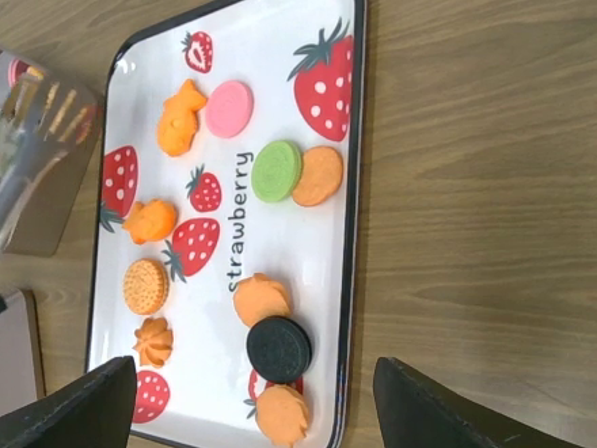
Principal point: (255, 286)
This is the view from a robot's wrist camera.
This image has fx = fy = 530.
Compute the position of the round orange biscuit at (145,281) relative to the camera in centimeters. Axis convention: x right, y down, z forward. (-9.3, -0.4, 45.0)
